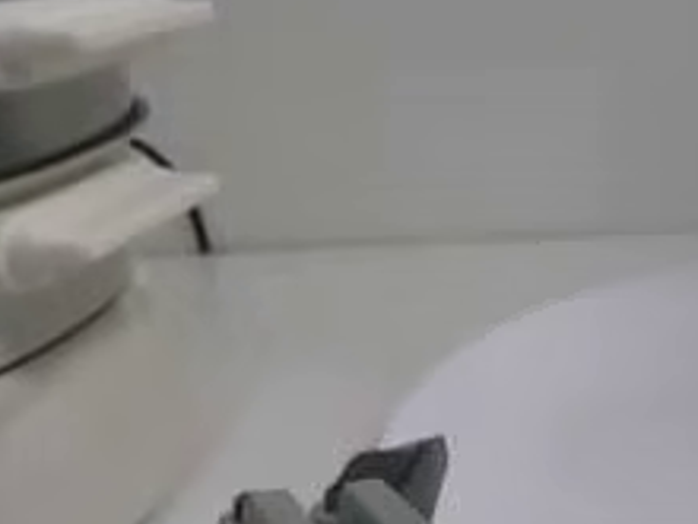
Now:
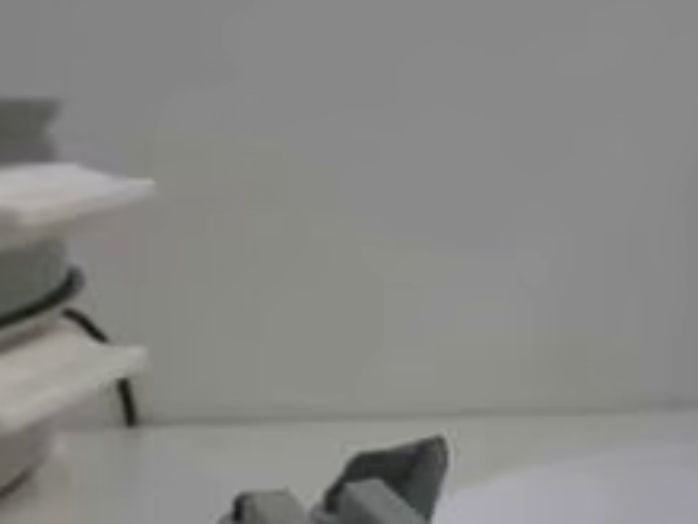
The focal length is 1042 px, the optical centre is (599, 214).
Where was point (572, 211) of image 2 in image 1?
[636, 30]
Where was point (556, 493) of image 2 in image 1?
[630, 316]
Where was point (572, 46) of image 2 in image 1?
out of view
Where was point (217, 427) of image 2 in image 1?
[286, 253]
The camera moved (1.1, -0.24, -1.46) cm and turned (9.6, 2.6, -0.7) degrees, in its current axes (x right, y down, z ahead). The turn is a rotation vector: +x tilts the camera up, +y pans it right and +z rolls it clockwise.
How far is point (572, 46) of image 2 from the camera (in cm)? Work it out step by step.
In image 1: out of view, so can't triangulate
Depth: about 64.1 cm
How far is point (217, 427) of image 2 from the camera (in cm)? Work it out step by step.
In image 1: (286, 253)
Lens distortion: small
Corrected for the turn = (286, 253) rotated by (-9.6, -2.6, 0.7) degrees = (225, 428)
Disparity in x = 225 - 217 = 8 px, too small to triangulate
Depth: about 67.9 cm
